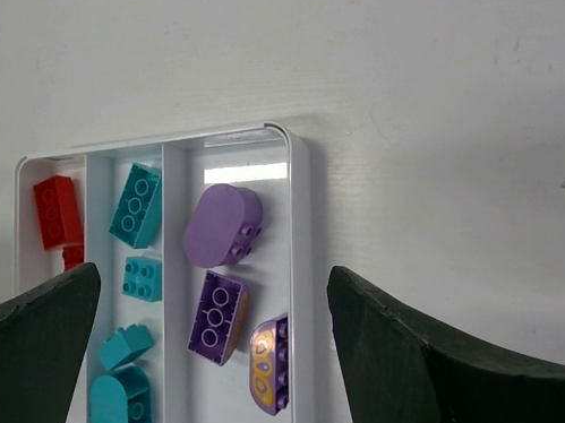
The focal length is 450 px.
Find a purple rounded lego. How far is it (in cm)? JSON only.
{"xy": [270, 338], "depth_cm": 29.8}
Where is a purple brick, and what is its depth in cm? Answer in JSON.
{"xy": [224, 225], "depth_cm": 31.4}
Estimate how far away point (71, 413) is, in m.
0.417
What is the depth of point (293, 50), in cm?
33.2
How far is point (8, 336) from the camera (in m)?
0.089
